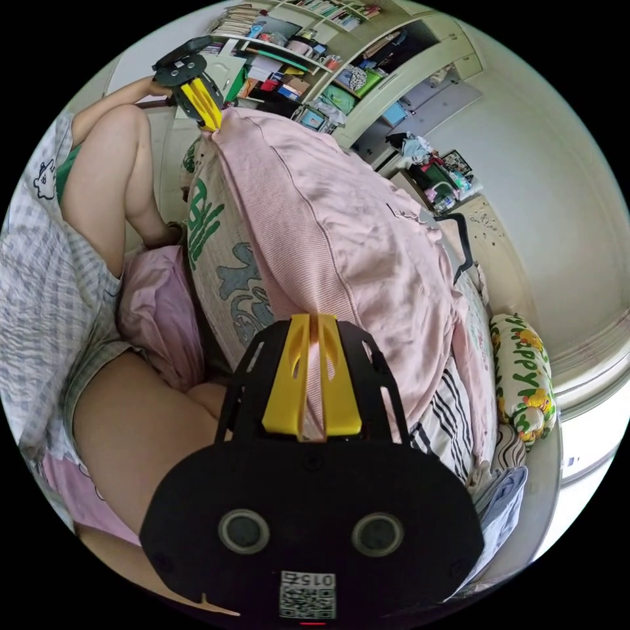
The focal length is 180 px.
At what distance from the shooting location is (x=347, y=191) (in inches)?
11.83

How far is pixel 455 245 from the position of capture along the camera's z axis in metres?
1.28

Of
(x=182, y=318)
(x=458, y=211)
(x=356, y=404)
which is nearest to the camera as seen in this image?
(x=356, y=404)

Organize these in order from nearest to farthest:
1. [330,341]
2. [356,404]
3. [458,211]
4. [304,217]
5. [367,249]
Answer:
[356,404]
[330,341]
[304,217]
[367,249]
[458,211]

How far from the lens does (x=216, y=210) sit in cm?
22.9

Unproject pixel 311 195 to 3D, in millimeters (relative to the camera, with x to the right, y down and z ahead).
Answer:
(-7, -167, 220)

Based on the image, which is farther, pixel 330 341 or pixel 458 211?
pixel 458 211

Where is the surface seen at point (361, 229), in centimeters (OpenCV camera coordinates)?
(7.2, -14.3, 27.0)

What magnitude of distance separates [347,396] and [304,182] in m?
0.28

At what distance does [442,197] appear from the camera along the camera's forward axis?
1.40 m

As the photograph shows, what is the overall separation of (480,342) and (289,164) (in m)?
1.01

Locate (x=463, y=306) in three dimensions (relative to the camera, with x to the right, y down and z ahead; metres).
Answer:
(0.494, -0.042, 0.501)

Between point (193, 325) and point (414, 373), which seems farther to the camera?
point (193, 325)

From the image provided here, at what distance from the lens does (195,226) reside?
0.873 ft

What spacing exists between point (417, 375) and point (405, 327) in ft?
0.24

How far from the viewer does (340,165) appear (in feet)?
1.15

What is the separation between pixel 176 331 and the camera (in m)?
0.36

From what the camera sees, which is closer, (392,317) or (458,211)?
(392,317)

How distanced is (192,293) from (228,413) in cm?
49.3

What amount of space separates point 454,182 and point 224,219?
7.315ft

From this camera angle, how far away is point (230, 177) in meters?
0.18

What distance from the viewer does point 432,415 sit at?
0.25 metres

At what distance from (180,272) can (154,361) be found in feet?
0.80
